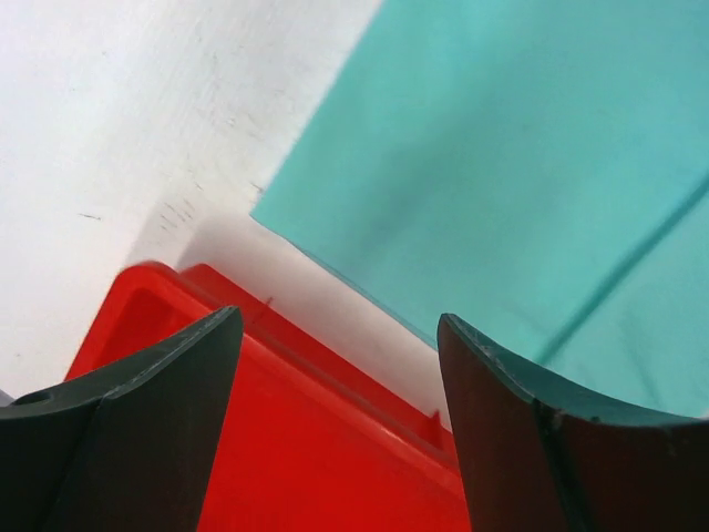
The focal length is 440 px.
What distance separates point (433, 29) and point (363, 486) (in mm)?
334

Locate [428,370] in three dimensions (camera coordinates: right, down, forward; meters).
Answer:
(0.056, 0.073, 0.319)

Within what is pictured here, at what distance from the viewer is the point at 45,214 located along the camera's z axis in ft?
1.075

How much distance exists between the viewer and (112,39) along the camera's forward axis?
0.286m

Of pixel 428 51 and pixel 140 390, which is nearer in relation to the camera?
pixel 140 390

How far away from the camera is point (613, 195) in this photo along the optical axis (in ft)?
0.881

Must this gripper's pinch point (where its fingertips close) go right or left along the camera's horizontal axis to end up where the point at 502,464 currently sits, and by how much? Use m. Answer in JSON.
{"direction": "right", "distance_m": 0.034}

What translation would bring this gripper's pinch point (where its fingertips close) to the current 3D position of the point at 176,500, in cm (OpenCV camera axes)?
(-3.5, 3.6, -5.0)

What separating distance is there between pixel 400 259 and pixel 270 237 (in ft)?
0.302

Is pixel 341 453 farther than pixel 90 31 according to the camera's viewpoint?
Yes

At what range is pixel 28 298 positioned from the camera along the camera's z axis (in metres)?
0.351

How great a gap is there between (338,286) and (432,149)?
112 mm

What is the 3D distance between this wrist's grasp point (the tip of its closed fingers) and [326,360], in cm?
16.2

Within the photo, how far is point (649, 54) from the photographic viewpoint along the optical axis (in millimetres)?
246

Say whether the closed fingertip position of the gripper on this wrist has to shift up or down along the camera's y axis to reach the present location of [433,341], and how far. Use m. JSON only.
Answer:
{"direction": "down", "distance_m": 0.033}

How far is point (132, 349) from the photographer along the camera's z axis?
0.302 metres

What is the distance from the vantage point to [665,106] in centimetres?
25.2

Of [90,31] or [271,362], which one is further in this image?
[90,31]

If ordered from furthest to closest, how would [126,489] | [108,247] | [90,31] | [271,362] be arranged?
[108,247], [90,31], [271,362], [126,489]

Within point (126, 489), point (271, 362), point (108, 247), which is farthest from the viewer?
point (108, 247)

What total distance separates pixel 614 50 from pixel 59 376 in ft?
1.547

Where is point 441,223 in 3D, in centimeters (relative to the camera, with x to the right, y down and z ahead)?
(5.9, -3.2, 28.8)

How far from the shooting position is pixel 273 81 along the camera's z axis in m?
0.279

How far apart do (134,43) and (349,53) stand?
14.4 centimetres

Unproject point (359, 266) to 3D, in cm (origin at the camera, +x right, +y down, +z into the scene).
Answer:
(0.5, -0.3, 30.4)

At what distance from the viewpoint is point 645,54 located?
24.6cm

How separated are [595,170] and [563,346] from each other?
0.119m
